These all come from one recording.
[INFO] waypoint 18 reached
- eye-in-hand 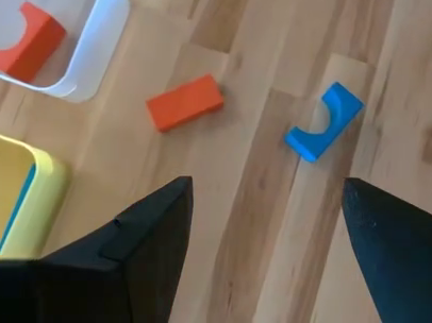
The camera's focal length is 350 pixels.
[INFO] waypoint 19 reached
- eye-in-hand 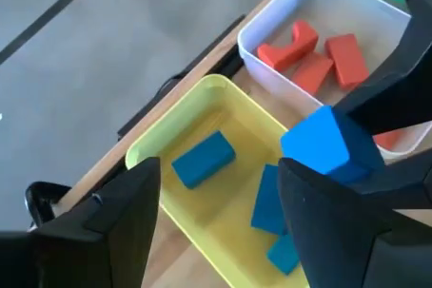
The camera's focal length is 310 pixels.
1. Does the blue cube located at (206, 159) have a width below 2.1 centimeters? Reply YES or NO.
NO
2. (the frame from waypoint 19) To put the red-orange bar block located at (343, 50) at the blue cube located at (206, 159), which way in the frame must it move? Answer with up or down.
down
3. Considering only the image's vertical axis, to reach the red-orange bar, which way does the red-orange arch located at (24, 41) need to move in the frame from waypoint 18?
down
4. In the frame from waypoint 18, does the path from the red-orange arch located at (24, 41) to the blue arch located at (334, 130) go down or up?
down
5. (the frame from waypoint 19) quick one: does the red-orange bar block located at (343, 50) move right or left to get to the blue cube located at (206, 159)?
left
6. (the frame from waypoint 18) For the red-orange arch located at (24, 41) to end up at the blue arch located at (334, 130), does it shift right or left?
right
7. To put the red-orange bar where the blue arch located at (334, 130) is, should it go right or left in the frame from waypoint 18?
right
